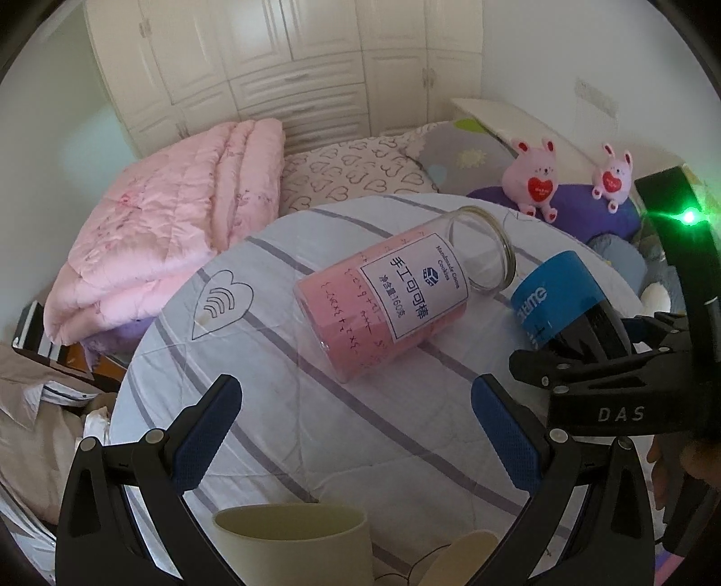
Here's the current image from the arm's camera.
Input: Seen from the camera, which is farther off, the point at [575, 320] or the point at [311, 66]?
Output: The point at [311, 66] is further away.
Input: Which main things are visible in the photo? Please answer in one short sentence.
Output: The photo shows a clear jar with a pink label, a blue and black container, two cream-coloured round objects, two pink plush toys, a folded pink quilt, pillows, white cabinets and black grippers.
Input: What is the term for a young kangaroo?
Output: A joey
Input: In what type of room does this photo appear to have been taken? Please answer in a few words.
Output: A bedroom
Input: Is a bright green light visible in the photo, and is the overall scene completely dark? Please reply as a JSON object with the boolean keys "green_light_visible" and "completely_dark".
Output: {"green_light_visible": true, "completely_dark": false}
